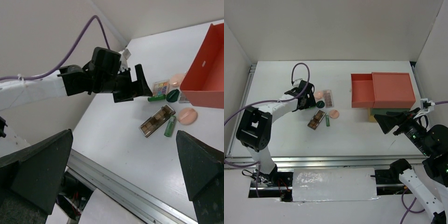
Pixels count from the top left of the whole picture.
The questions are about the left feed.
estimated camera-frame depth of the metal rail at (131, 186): 54 centimeters.
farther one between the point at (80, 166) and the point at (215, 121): The point at (80, 166).
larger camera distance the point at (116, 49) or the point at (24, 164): The point at (116, 49).
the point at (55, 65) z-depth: 90 centimeters.
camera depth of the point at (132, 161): 59 centimeters.
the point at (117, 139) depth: 69 centimeters.
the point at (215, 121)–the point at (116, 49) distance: 79 centimeters.
